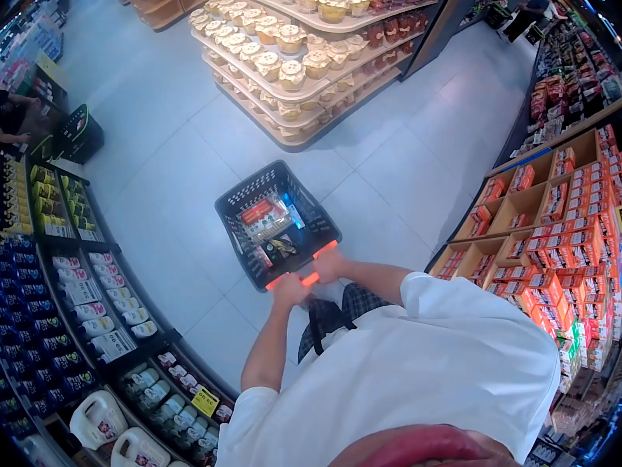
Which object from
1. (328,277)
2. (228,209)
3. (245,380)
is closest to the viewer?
(245,380)

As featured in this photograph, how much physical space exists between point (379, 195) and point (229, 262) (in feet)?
3.511

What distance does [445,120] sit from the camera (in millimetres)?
1709

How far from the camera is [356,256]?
1.438 m

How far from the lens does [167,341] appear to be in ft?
4.035

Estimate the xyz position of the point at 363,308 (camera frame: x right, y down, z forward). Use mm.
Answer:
(161, 234, 711)

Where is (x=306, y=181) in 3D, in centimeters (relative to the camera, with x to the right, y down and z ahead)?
(-2.7, -32.2, 146.2)

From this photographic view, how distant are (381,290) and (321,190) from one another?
1039 millimetres

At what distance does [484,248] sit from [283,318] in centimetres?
120.0

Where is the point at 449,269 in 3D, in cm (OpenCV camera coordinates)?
(85.8, 23.7, 131.0)

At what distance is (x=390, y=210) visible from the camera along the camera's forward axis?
1.540 meters

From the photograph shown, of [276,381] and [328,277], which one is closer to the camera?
[276,381]

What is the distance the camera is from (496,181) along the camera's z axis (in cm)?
139.7

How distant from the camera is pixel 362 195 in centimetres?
151.0

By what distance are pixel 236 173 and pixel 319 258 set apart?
3.560 feet

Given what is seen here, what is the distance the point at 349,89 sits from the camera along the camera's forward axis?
122.6 centimetres

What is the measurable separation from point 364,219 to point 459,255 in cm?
69.0

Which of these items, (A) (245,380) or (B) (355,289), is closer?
(A) (245,380)

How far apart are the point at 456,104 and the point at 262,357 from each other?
2360 millimetres

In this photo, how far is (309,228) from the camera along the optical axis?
1.428m

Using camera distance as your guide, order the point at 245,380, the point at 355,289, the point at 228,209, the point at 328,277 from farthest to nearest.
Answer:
the point at 228,209, the point at 355,289, the point at 328,277, the point at 245,380

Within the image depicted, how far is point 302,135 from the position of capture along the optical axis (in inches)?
54.85
